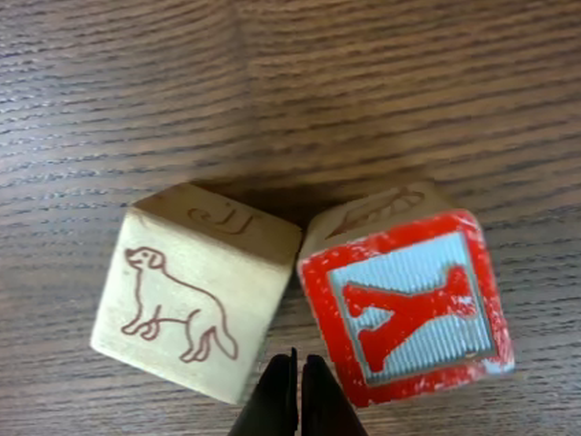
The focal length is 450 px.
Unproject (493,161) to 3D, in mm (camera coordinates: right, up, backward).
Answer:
(44, 12, -95)

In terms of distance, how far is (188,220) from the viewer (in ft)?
0.261

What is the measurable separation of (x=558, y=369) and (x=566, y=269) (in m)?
0.025

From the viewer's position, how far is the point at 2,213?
0.111 meters

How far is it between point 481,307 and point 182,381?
54mm

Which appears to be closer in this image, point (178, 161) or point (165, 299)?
point (165, 299)

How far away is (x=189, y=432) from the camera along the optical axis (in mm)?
121

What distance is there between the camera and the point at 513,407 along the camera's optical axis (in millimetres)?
108

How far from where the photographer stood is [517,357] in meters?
0.105

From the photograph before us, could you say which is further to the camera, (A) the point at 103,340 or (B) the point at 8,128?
(B) the point at 8,128

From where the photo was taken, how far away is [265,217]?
3.87 inches

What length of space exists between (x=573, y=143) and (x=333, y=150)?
0.051 metres

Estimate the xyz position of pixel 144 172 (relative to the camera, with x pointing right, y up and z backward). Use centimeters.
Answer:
(-3.4, 1.1, -10.4)

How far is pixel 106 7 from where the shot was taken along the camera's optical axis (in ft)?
0.316

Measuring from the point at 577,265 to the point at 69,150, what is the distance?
0.120 meters

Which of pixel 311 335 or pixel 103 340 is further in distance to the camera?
pixel 311 335

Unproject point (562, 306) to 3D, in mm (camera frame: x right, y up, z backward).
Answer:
(63, -20, -101)

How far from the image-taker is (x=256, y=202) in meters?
0.103

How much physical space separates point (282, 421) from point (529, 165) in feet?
0.239

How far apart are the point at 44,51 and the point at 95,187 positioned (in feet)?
0.106

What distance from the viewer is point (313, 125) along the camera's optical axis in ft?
0.319
